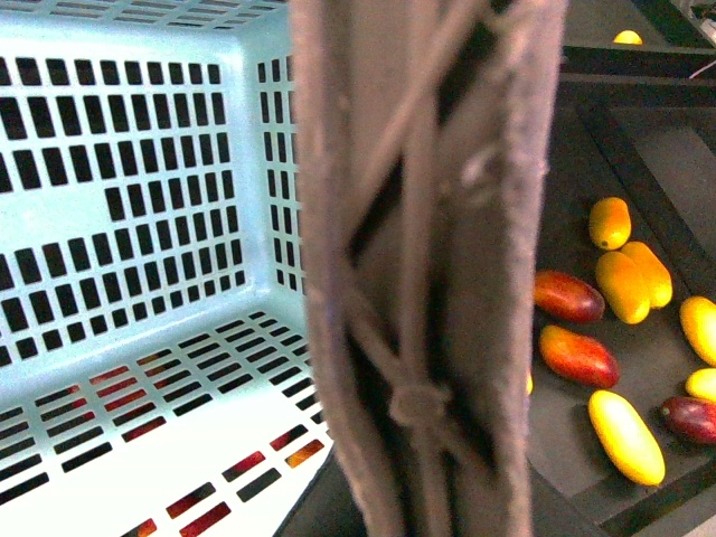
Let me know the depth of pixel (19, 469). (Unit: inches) Somewhere near 9 inches.
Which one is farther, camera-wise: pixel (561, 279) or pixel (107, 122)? Pixel (561, 279) is deeper.
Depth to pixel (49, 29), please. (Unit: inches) I'd say 9 inches.
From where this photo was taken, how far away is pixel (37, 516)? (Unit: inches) 8 inches or so.
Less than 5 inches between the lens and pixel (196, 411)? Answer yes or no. no
